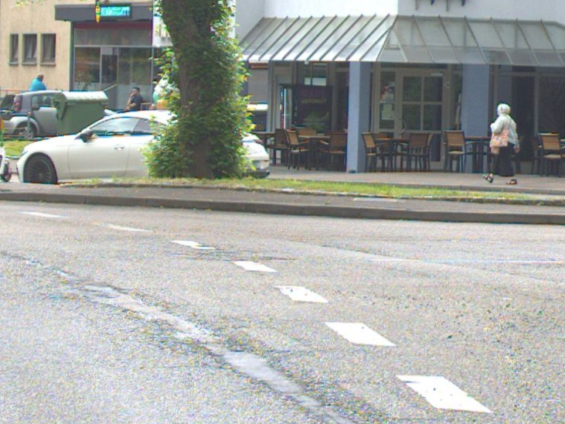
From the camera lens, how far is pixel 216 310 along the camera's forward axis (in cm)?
1768

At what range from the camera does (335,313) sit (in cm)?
1769

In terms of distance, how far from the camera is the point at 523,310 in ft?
60.4

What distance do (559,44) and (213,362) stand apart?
43999 millimetres

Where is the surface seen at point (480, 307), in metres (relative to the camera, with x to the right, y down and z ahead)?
(1.39, 0.67, 18.60)

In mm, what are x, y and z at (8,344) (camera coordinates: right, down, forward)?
(-1567, 753, 15233)

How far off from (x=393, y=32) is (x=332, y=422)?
44.8 meters

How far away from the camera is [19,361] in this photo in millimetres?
14229

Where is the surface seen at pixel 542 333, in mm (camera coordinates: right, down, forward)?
(1641, 761, 16751)

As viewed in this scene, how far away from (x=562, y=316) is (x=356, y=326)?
197cm

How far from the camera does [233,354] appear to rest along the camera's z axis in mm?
14929

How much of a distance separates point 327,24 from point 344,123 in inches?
160

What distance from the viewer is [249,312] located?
17539 millimetres

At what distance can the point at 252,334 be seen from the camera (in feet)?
52.7

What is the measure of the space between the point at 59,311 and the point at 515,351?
339 centimetres

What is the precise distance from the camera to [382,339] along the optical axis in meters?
15.9

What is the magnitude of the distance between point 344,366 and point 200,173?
24.6 metres

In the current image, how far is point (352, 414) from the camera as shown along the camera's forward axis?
39.9 ft
